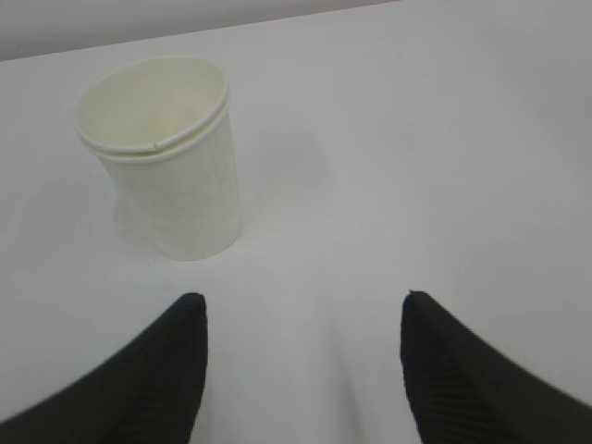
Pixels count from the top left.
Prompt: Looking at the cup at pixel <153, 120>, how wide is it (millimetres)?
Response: 59 millimetres

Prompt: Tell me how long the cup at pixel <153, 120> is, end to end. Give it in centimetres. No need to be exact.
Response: 10 centimetres

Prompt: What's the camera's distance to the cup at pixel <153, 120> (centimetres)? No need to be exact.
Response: 25 centimetres

